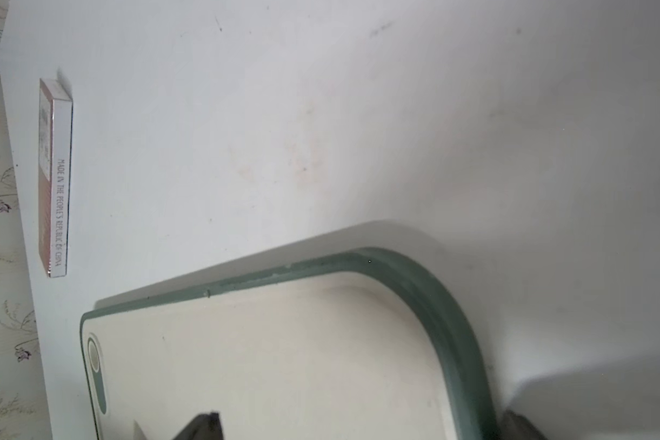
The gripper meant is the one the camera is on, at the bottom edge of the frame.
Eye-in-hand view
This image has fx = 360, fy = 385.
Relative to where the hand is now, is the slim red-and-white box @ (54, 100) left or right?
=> Left
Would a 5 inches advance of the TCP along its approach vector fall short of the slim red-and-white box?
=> Yes
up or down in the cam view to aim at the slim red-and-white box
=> Up
